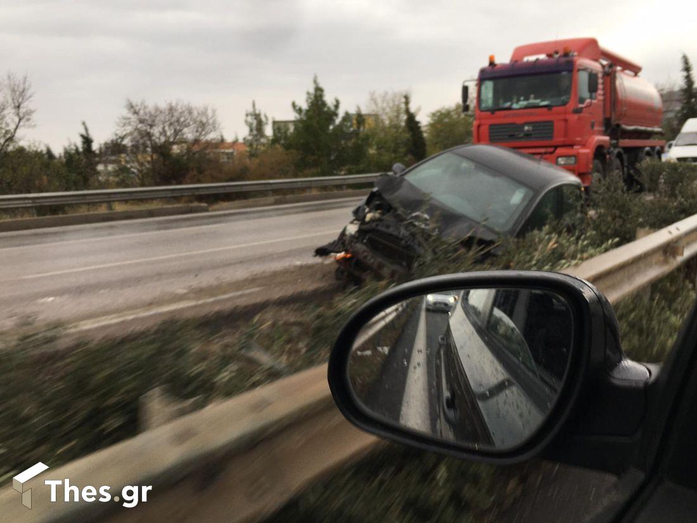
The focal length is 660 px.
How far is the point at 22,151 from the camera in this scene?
1945 centimetres

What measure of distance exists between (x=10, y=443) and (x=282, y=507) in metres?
0.94

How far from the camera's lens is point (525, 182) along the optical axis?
6688 millimetres

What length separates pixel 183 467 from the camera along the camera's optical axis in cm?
154

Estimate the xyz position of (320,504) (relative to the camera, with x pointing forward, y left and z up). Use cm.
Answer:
(208, 9, -76)

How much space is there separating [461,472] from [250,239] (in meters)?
10.6

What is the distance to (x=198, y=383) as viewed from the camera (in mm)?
2641

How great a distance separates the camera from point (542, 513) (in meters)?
2.58

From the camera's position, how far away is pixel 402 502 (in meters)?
2.37

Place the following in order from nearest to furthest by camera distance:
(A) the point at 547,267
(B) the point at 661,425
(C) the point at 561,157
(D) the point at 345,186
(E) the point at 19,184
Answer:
(B) the point at 661,425
(A) the point at 547,267
(C) the point at 561,157
(E) the point at 19,184
(D) the point at 345,186

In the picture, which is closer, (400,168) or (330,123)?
(400,168)

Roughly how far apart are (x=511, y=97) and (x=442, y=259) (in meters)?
12.1

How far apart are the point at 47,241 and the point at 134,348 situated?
11.6 m

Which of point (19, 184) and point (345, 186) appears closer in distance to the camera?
point (19, 184)

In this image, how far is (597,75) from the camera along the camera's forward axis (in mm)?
15797

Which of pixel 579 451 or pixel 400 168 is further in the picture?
pixel 400 168

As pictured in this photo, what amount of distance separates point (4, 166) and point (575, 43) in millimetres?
16018

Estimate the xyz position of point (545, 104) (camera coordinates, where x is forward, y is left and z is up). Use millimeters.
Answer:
(15195, -4538, 3613)

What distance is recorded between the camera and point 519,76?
614 inches

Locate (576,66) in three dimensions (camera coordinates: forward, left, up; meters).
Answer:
(14.91, -5.15, 4.39)

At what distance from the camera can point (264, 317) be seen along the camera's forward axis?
12.7 feet

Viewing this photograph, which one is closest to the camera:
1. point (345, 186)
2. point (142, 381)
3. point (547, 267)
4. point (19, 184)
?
point (142, 381)

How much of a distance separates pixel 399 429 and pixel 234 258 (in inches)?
370
